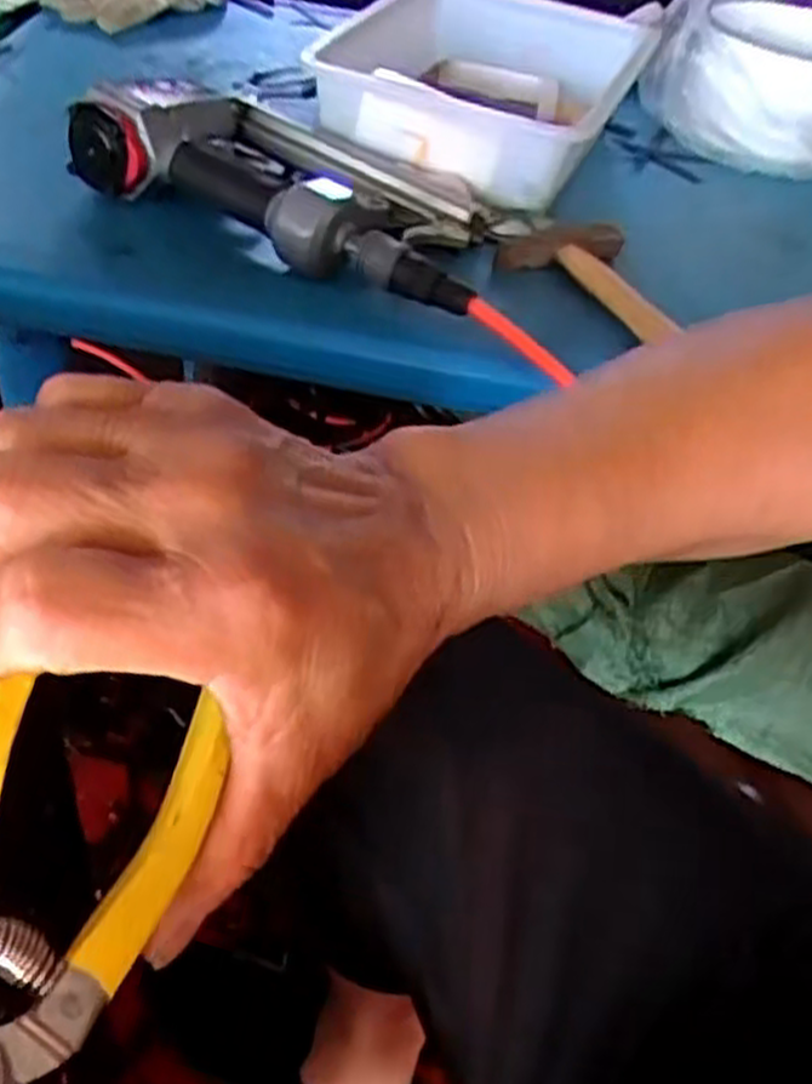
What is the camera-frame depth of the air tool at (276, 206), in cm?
61.2
